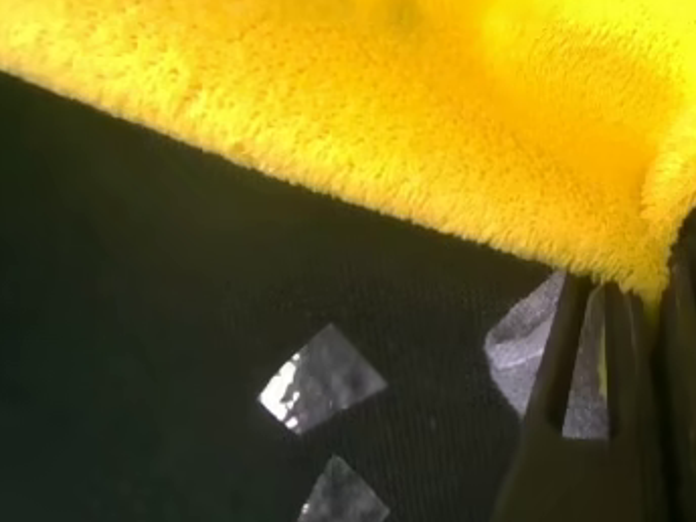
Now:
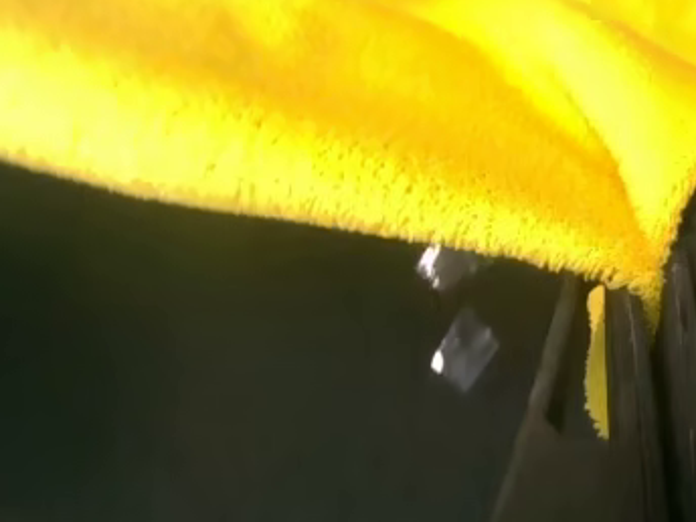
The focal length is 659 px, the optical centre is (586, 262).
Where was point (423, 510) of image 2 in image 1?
out of view
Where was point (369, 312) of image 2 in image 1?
[193, 462]
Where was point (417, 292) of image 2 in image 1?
[265, 434]
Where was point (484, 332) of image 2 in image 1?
[369, 492]
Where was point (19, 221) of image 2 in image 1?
out of view
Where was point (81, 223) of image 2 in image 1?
out of view
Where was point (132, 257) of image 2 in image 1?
out of view
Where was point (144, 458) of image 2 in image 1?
out of view
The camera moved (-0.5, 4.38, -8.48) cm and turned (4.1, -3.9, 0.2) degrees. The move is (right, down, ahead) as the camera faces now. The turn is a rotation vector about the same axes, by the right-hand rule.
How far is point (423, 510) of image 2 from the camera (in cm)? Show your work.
In image 1: out of view, so can't triangulate
Estimated depth ~ 26.0 cm
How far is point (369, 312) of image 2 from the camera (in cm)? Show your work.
In image 1: (193, 462)
Lens distortion: small
With the camera's turn undone = (193, 462) rotated by (-4.1, 3.9, -0.2) degrees = (244, 507)
Disparity in y = 507 - 312 = 195 px
Pixels from centre = 507 - 262 = 245 px
Depth = (focal length * move down - pixels from centre * move ahead) / disparity = (659 * 4.38 - 245 * (-8.48)) / 195 = (2886.42 - (-2077.6)) / 195 = 4964.02 / 195 = 25.5 cm
